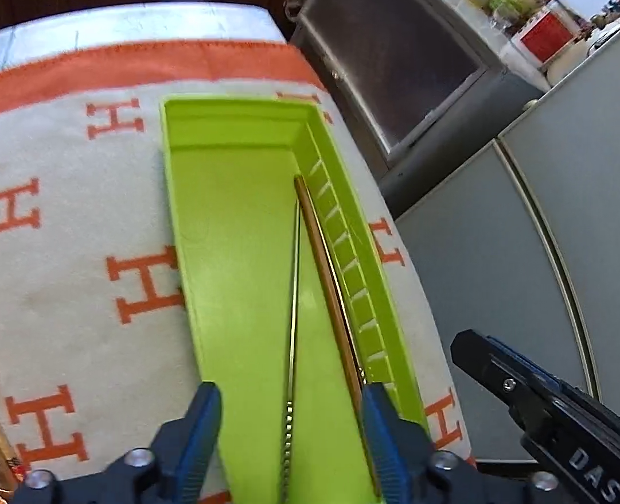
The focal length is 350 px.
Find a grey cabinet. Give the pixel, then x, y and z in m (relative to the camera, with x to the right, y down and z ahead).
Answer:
(404, 64), at (0.191, -0.381, 0.621)

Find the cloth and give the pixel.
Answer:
(77,282)

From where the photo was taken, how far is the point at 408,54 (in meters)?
0.605

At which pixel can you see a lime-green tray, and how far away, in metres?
[232,259], 0.224 metres

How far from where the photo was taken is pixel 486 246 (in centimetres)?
55.9

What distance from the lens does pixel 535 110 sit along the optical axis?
1.422ft

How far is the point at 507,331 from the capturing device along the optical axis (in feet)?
1.727

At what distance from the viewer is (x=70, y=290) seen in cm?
17.6

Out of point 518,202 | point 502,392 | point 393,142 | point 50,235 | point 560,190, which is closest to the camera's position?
point 502,392

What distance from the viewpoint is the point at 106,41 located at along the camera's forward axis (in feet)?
0.919

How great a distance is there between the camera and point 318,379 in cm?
21.1

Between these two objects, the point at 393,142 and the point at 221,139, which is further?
the point at 393,142

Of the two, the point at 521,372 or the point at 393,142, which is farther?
the point at 393,142

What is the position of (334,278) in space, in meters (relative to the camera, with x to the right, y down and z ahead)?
(0.017, 0.018, 0.239)

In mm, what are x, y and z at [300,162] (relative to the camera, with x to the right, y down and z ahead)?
(-7, -72, 278)

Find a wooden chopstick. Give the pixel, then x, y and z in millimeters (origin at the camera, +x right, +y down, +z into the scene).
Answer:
(327, 282), at (12, 20, 237)

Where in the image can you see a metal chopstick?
(293, 328)

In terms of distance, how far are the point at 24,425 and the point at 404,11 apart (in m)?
0.820

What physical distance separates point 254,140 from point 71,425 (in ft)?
0.773

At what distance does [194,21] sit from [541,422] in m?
0.465

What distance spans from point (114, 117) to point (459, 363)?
0.290m

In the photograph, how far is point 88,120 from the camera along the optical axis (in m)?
0.228
